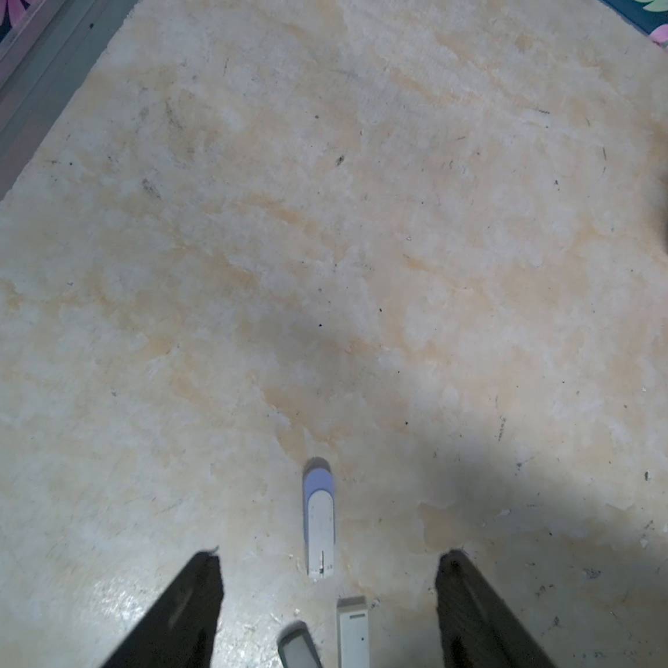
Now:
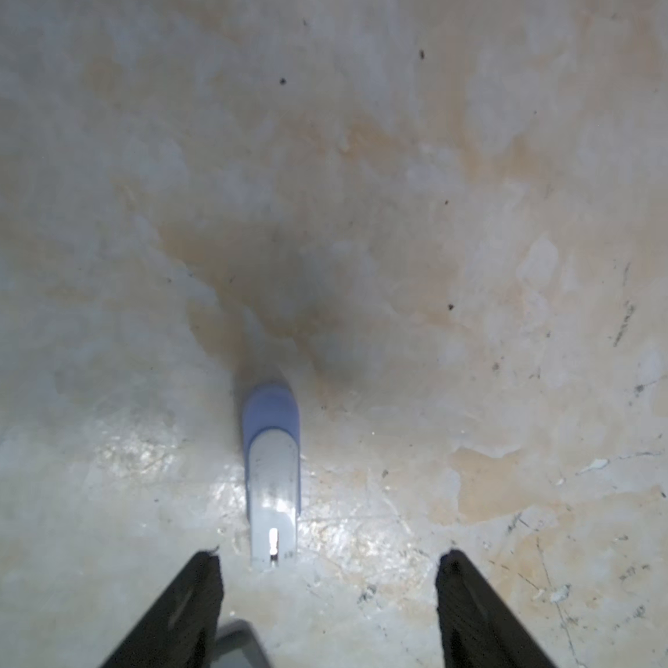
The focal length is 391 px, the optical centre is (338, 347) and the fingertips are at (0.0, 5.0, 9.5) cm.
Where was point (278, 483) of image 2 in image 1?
[323, 522]
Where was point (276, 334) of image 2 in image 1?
[318, 440]
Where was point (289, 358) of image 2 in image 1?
[326, 452]
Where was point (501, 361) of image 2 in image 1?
[437, 451]
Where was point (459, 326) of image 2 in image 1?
[412, 433]
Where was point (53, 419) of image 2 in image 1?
[207, 490]
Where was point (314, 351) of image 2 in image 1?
[338, 448]
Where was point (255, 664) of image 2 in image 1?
[310, 654]
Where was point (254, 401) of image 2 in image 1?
[309, 475]
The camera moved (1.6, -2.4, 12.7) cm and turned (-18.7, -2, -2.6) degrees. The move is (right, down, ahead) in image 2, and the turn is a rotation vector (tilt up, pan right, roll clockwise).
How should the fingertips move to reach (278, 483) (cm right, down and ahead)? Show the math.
Same point in image 1: (323, 522)
Lens distortion: small, but non-square pixels can throw off triangulation
Estimated depth ≈ 12.6 cm
Right of the camera ≈ -1.9 cm
Down from the camera ≈ 4.1 cm
Offset = (right, down, depth) - fingertips = (-1.9, 4.1, 12.6) - (0.0, 5.0, 9.5) = (-1.9, -0.9, 3.1) cm
Between the fingers? no
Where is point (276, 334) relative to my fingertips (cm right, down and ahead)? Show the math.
Same point in image 1: (318, 440)
Lens distortion: small
Without the rotation = (318, 440) rotated by (18.7, 2, 2.6) degrees = (331, 310)
Disparity in x = 331 - 276 = 55 px
Pixels from centre = 331 - 338 = -7 px
Depth = (focal length × move right - pixels from centre × move ahead) / disparity = (391 × 1.6 - (-7) × 12.7) / 55 = (625.6 - (-88.9)) / 55 = 714.5 / 55 = 13.0 cm
Right of the camera = (x - centre x) × depth / focal length = (276 - 338) × 13.0 / 391 = -2.1 cm
Down from the camera = (y - centre y) × depth / focal length = (334 - 347) × 13.0 / 391 = -0.4 cm
Offset = (right, down, depth) - fingertips = (-2.1, -0.4, 13.0) - (0.0, 5.0, 9.5) = (-2.1, -5.4, 3.5) cm
Between the fingers? no
